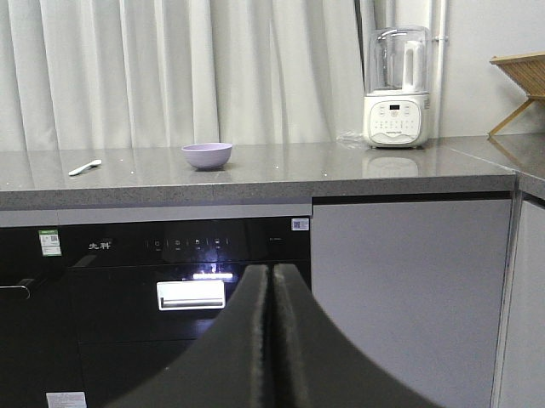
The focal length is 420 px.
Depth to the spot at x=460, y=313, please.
104.9 cm
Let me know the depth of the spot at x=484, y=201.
97.1 cm
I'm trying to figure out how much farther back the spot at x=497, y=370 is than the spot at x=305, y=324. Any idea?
99.5 cm
